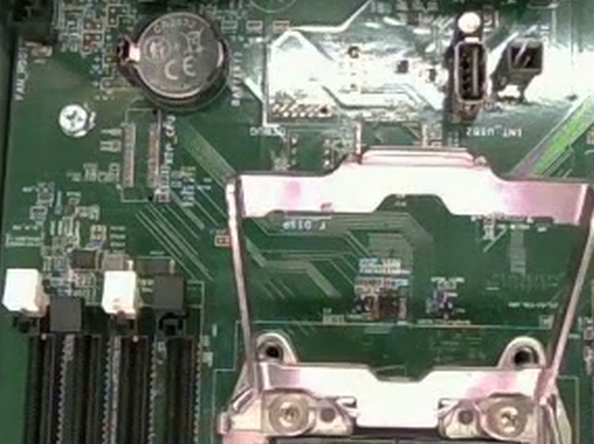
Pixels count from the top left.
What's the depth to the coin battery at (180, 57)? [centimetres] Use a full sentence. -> The coin battery at (180, 57) is at a depth of 18.5 centimetres.
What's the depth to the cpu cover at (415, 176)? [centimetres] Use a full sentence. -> The cpu cover at (415, 176) is at a depth of 13.1 centimetres.
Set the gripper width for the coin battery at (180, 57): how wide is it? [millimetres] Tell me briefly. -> The coin battery at (180, 57) measures 22 millimetres across.
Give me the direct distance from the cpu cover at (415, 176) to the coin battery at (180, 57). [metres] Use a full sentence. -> The actual distance between the cpu cover at (415, 176) and the coin battery at (180, 57) is close to 0.079 metres.
